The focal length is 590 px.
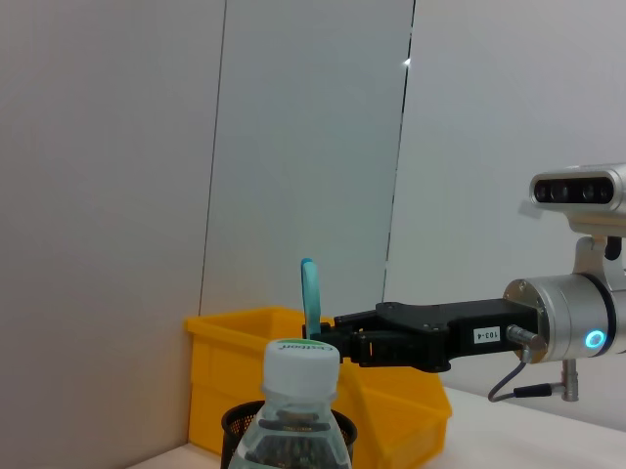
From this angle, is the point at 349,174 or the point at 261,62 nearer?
the point at 261,62

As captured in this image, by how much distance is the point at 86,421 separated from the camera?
1.553ft

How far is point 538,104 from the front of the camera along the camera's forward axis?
0.794 m

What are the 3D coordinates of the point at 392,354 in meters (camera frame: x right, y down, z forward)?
(0.056, 0.076, 0.388)

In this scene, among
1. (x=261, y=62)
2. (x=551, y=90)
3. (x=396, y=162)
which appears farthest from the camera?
(x=396, y=162)

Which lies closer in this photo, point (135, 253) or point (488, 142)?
point (135, 253)

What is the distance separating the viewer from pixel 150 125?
1.630ft

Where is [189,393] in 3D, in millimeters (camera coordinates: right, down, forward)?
(-111, 149, 568)

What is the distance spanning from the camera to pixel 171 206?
1.722ft

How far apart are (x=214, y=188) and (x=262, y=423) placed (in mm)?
358

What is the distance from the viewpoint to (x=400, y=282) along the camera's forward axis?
0.901 m

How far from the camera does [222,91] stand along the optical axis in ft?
1.857

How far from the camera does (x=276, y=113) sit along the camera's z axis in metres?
0.640

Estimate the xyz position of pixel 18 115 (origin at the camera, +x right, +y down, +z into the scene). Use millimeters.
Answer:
(-192, -81, 400)

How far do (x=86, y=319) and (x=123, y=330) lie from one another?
0.039 metres

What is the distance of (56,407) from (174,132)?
24.1cm

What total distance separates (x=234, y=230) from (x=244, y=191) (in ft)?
0.137

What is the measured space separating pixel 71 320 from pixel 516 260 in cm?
58.7

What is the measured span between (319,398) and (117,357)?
302 mm

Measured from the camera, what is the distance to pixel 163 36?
1.643 ft

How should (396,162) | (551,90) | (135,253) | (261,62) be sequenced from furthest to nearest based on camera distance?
(396,162)
(551,90)
(261,62)
(135,253)

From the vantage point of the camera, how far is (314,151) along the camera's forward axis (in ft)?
2.331

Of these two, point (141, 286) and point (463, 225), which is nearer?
point (141, 286)
